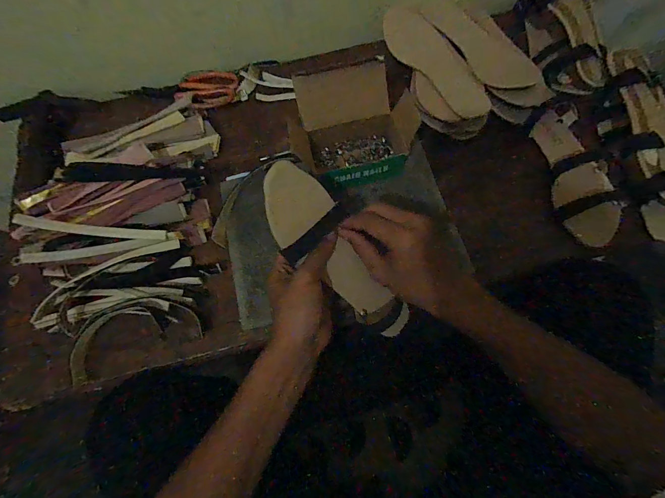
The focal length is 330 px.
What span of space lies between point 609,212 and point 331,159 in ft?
1.224

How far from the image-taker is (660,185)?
15.74 inches

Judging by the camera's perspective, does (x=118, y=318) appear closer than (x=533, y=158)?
Yes

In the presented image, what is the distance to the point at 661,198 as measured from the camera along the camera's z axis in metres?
0.403

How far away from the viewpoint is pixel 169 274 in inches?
16.90

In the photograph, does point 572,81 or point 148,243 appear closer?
point 148,243

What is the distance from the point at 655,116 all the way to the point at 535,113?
0.431 ft

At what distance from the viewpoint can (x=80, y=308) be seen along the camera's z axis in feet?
1.382

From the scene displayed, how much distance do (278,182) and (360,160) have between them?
0.535 feet

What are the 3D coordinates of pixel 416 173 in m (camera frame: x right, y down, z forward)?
(0.115, -0.104, 0.451)

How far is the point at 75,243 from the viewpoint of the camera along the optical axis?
424mm

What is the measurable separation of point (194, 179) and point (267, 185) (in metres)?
0.198

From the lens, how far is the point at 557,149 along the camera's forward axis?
1.521 ft

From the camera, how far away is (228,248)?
0.436m

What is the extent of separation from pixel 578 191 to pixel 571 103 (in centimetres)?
13.6

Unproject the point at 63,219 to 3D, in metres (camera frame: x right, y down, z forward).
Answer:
(-0.350, -0.038, 0.429)

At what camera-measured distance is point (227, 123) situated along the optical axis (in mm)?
517

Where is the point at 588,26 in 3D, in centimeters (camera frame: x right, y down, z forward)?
(35.8, -31.2, 46.1)

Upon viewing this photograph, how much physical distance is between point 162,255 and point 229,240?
0.088m

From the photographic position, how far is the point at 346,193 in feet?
1.420
